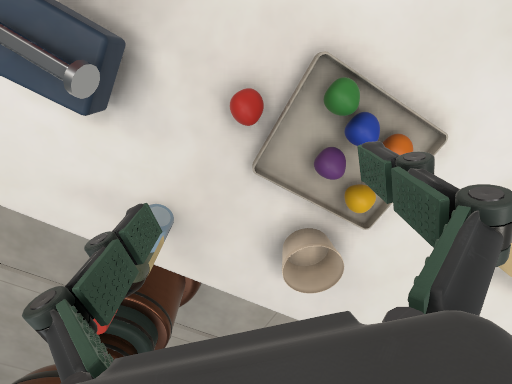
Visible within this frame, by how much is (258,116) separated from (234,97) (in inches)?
1.48

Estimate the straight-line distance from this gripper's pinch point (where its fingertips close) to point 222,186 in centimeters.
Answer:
24.5

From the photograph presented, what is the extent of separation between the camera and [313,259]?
474 millimetres

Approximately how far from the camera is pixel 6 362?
69.01 inches

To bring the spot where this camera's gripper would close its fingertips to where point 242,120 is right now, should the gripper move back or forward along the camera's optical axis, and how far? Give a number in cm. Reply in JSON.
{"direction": "forward", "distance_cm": 15.7}

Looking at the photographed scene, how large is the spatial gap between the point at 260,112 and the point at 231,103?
0.04m

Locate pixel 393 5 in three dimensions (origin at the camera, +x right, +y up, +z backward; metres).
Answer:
(0.164, 0.223, -0.311)

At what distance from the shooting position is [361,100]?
35.5 centimetres

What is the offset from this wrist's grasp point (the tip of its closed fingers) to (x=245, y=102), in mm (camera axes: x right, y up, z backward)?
(-11, 108, -146)

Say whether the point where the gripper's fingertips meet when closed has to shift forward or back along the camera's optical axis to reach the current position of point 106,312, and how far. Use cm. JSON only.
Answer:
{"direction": "back", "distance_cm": 5.4}

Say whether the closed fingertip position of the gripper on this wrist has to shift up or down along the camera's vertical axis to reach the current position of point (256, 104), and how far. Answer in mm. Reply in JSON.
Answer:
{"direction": "up", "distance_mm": 108}

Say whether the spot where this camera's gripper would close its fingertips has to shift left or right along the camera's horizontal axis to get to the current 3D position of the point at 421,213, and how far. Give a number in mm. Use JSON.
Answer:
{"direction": "right", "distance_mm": 69}

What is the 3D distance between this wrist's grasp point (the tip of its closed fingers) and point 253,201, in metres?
0.25

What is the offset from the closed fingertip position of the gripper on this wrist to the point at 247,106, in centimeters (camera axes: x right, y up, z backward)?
(-0.8, 10.4, -14.7)

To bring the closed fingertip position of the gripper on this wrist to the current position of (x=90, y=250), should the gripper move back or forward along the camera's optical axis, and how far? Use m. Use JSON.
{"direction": "back", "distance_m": 0.037}

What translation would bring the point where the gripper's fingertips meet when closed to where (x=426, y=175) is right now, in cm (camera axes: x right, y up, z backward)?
(7.3, 0.7, 6.1)

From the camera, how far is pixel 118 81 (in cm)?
34.1

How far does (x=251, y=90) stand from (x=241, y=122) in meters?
0.04

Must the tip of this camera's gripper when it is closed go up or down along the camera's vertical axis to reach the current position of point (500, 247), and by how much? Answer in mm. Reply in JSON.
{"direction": "down", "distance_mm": 18}

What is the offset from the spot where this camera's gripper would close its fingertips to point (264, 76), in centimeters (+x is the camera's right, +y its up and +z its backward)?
(1.3, 15.1, -17.2)
